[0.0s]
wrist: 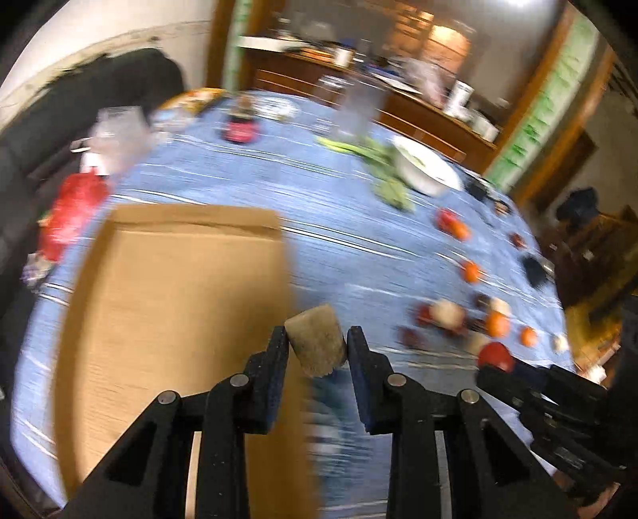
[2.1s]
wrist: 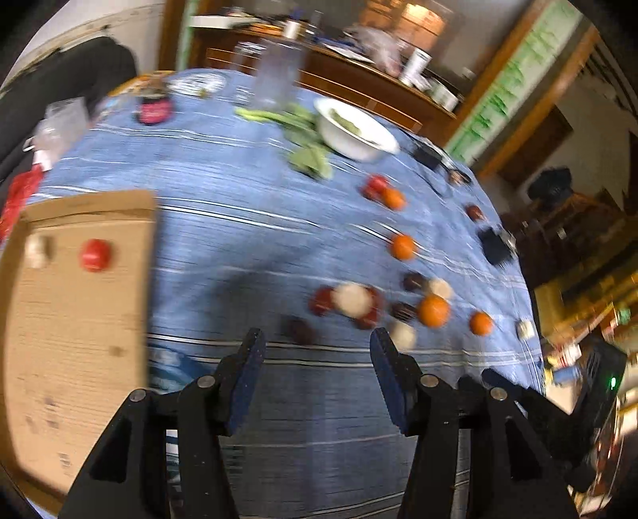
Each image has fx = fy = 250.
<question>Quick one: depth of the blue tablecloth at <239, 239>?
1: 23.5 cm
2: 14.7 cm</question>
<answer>1</answer>
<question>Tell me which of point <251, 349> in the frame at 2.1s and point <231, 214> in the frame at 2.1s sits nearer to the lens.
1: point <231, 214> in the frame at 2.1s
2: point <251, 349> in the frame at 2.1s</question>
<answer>2</answer>
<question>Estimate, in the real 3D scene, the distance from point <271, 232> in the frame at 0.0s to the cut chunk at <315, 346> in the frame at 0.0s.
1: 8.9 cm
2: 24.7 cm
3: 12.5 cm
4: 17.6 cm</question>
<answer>4</answer>
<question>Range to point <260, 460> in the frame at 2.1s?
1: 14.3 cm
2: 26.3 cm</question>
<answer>1</answer>
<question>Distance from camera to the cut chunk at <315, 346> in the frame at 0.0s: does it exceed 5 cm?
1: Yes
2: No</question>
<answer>1</answer>
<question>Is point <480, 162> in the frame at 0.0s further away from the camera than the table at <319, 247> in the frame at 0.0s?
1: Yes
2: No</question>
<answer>1</answer>
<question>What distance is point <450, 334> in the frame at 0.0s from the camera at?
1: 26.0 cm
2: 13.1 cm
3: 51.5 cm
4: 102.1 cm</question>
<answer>1</answer>
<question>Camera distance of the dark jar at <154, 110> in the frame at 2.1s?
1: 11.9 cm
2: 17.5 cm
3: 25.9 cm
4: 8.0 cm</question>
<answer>3</answer>
